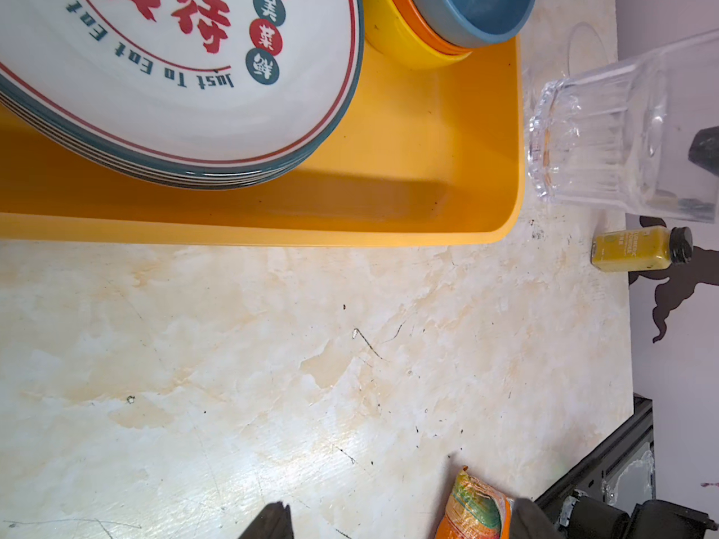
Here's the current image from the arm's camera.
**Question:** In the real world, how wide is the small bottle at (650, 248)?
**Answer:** 5.0 cm

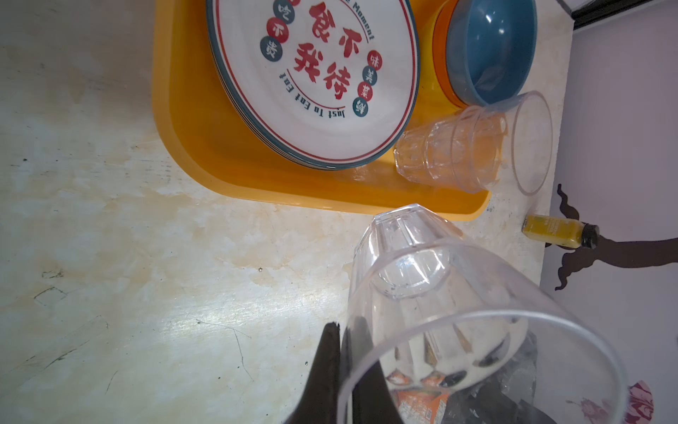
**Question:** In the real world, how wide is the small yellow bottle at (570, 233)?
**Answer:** 4.9 cm

